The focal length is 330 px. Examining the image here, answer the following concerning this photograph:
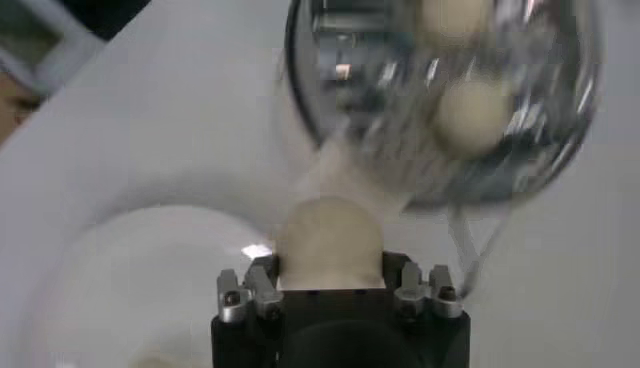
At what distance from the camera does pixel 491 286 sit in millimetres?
528

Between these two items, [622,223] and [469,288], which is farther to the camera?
[622,223]

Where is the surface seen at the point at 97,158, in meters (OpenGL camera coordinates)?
(-0.265, 0.037, -0.384)

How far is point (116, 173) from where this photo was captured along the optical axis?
389 mm

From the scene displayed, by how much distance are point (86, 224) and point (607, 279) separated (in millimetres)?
838

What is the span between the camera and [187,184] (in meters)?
0.411

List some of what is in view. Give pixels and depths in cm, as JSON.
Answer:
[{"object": "steamer", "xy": [560, 150], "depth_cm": 30.5}]

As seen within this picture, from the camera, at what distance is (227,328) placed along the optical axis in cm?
13.4

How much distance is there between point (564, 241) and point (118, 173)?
0.710 m

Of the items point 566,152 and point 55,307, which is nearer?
point 566,152

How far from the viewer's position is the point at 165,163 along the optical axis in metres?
0.405

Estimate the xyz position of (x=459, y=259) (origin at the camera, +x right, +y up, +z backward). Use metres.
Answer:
(0.219, -0.111, -0.523)

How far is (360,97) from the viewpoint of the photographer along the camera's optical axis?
322 millimetres

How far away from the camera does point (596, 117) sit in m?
0.619

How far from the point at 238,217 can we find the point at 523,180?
32.3cm

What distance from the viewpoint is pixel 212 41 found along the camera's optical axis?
0.425 m

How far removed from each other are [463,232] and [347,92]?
13.11 inches

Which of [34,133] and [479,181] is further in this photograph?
[34,133]
